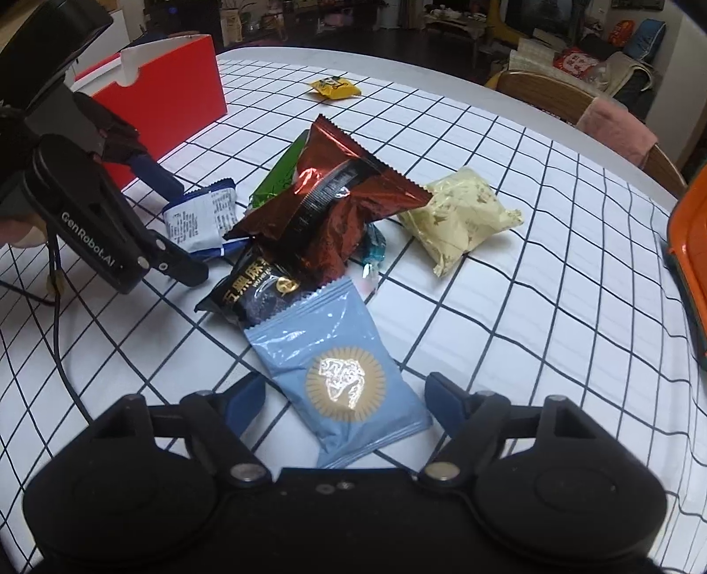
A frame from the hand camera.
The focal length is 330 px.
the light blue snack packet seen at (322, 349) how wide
around 5.0 centimetres
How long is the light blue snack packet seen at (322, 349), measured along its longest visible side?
around 8.0 centimetres
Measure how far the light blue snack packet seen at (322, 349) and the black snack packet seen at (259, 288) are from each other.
around 4.5 centimetres
